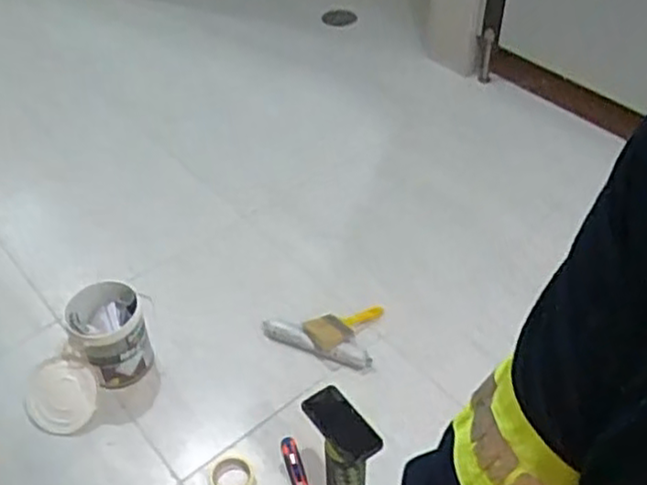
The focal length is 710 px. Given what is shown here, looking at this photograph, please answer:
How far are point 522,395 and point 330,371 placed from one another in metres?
1.481

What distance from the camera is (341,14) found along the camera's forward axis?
7.744ft

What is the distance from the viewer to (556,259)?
2.673m

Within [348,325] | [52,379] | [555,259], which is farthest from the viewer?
[555,259]

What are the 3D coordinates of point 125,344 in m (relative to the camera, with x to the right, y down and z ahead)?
(-0.479, 0.246, 1.712)

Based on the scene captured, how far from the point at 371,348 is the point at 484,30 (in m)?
1.393

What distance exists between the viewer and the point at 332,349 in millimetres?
1782

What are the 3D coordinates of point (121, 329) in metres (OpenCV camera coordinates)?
(-0.484, 0.209, 1.698)

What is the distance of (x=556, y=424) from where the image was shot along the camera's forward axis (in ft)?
0.994

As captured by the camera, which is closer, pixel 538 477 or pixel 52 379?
pixel 538 477

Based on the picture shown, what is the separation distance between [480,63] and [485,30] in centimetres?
14.3

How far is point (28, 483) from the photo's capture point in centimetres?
154.8

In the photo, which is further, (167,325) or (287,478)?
(167,325)

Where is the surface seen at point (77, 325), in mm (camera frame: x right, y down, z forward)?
(-577, 196, 1660)

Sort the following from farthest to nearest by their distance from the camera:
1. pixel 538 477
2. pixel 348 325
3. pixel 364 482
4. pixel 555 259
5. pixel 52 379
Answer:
pixel 555 259, pixel 348 325, pixel 52 379, pixel 364 482, pixel 538 477

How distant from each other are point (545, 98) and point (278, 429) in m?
1.766

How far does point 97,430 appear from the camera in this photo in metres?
1.664

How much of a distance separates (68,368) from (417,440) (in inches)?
33.24

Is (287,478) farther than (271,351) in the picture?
No

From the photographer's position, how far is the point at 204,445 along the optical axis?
1665 mm

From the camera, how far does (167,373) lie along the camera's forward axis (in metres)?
1.779

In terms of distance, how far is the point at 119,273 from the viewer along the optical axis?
7.696ft

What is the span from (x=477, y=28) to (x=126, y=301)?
161.1 cm
